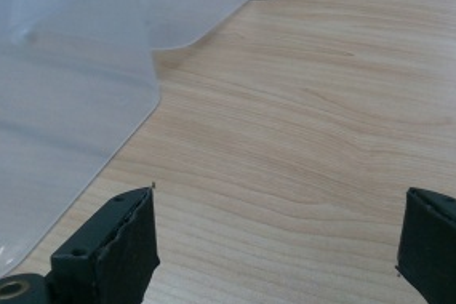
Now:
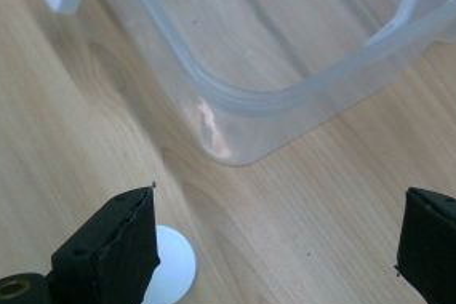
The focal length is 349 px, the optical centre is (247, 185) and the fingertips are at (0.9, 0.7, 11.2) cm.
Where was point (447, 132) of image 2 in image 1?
[241, 109]
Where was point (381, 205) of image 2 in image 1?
[212, 210]
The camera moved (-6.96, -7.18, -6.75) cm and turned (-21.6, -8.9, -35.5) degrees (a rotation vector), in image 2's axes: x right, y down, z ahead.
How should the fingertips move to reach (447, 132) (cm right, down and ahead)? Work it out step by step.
Match in image 1: (241, 109)
Lens distortion: small
With the camera's turn undone = (241, 109) rotated by (21.6, 8.9, 35.5) degrees = (396, -11)
Shift in y = -11 - 132 = -143 px
Pixels from centre = -11 - 185 = -196 px
Depth = (focal length * move down - pixels from centre * move ahead) / shift = (349 * (-7.18) - (-196) * (-6.75)) / (-143) = (-2505.82 - 1323) / (-143) = -3828.82 / (-143) = 26.8 cm
Right of the camera = (x - centre x) * depth / focal length = (447 - 247) * 26.8 / 349 = 15.4 cm
Down from the camera = (y - centre y) * depth / focal length = (132 - 185) * 26.8 / 349 = -4.1 cm
Offset = (right, down, depth) - fingertips = (15.4, -4.1, 26.8) - (0.9, 0.7, 11.2) = (14.5, -4.8, 15.6) cm
Between the fingers? no
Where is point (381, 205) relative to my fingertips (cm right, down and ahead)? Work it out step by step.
Match in image 1: (212, 210)
Lens distortion: small
With the camera's turn undone = (212, 210) rotated by (21.6, 8.9, 35.5) degrees = (296, 74)
Shift in y = 74 - 205 = -131 px
Pixels from centre = 74 - 185 = -111 px
Depth = (focal length * move down - pixels from centre * move ahead) / shift = (349 * (-7.18) - (-111) * (-6.75)) / (-131) = (-2505.82 - 749.25) / (-131) = -3255.07 / (-131) = 24.8 cm
Right of the camera = (x - centre x) * depth / focal length = (381 - 247) * 24.8 / 349 = 9.5 cm
Down from the camera = (y - centre y) * depth / focal length = (205 - 185) * 24.8 / 349 = 1.4 cm
Offset = (right, down, depth) - fingertips = (9.5, 1.4, 24.8) - (0.9, 0.7, 11.2) = (8.6, 0.7, 13.6) cm
Between the fingers? no
